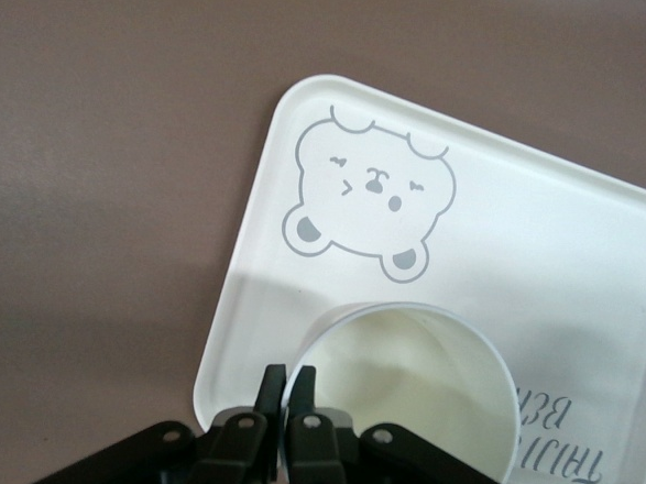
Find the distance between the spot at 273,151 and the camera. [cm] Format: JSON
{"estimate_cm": 24.7}
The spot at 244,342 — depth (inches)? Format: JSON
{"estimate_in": 9.7}
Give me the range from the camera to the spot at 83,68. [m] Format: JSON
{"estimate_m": 0.231}
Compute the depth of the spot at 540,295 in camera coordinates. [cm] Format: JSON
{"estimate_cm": 28.4}
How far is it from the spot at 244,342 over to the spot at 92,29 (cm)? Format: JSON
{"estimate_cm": 19.5}
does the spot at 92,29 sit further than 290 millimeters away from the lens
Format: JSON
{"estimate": false}
